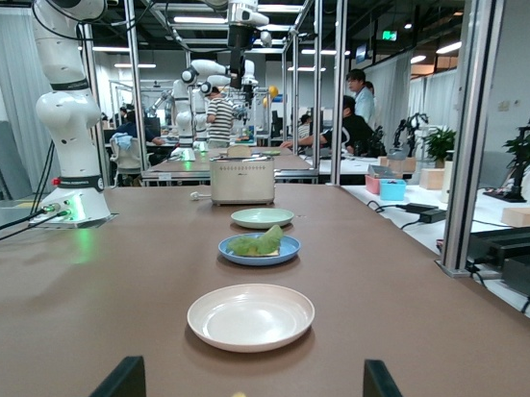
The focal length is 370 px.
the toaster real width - 170mm.
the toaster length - 240mm.
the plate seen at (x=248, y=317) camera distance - 604mm.
